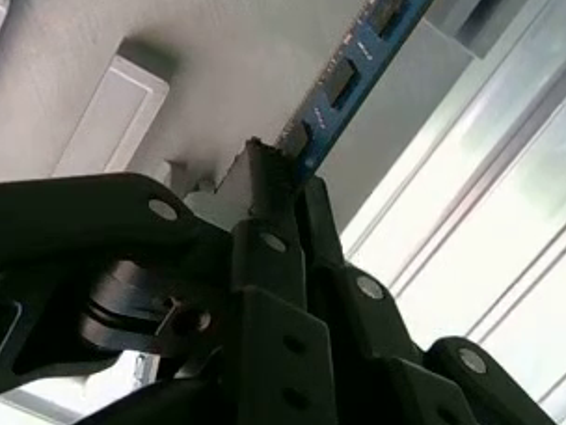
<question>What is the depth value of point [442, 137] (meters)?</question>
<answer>Somewhere near 0.237 meters.</answer>
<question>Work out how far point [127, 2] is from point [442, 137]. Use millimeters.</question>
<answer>Roughly 104 millimeters.</answer>
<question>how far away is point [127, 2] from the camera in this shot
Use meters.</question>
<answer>About 0.202 meters from the camera.</answer>
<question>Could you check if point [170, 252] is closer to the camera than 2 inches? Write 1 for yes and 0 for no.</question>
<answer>0</answer>
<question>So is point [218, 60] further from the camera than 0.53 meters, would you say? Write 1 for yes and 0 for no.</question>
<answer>0</answer>
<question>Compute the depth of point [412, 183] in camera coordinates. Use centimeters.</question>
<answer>Estimated at 24.4 centimeters.</answer>
